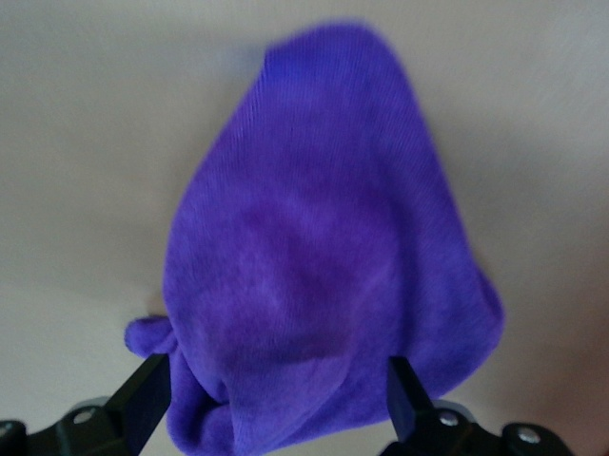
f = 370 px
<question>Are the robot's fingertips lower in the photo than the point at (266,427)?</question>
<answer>No.</answer>
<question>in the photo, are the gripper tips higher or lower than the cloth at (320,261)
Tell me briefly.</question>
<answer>In the photo, the gripper tips appear lower than the cloth at (320,261).</answer>
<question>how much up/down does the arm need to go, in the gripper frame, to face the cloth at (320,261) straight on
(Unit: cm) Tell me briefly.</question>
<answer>Nudge it 4.7 centimeters up.</answer>
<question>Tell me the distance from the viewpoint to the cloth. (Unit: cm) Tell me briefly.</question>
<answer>Somewhere near 15.6 centimeters.</answer>
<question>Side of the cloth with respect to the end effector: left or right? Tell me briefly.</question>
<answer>Right, I think.</answer>
